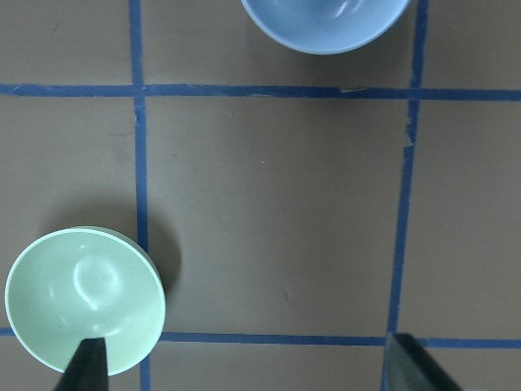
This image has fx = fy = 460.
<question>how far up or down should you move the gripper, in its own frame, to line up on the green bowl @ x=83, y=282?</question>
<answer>Down 2.7 in.</answer>
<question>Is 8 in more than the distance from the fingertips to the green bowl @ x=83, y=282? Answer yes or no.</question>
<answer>No.</answer>
